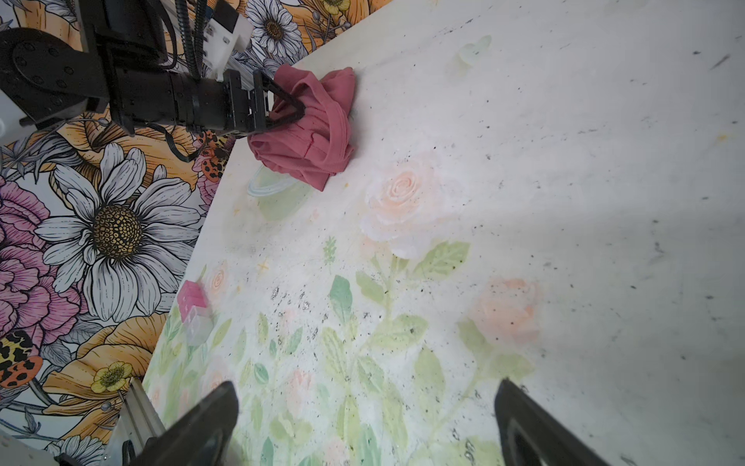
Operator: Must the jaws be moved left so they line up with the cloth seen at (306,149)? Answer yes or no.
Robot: Yes
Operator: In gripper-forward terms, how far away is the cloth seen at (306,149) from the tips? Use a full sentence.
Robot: Along where the gripper points, the separation between its tips and the cloth seen at (306,149) is 12 inches.
